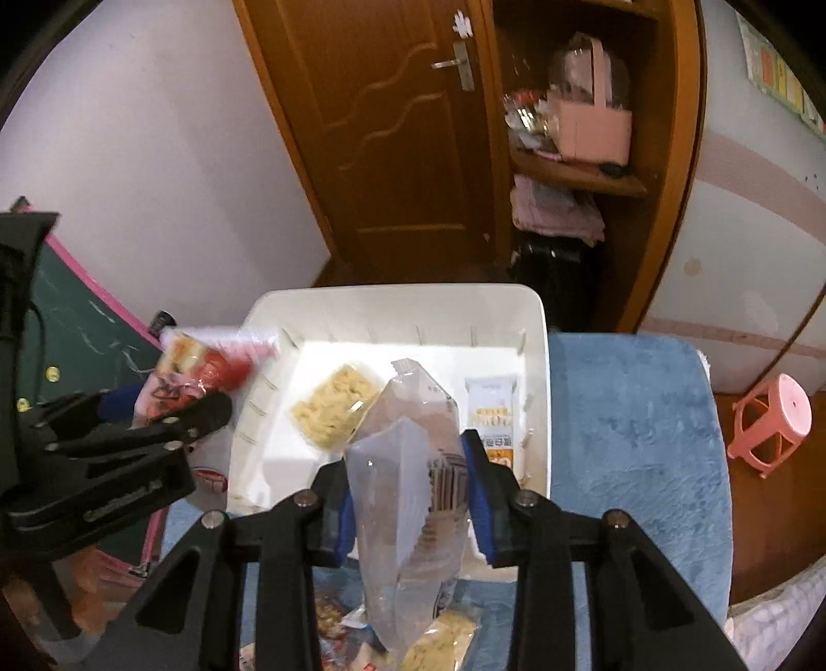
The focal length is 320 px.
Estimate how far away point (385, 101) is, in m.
0.90
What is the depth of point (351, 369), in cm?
33.2
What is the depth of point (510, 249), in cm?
132.1
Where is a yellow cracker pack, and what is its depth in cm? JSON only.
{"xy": [336, 403], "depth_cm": 30.8}
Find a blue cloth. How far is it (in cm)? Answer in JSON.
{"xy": [630, 424], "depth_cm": 26.0}
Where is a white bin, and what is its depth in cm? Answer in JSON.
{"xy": [537, 331], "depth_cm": 26.4}
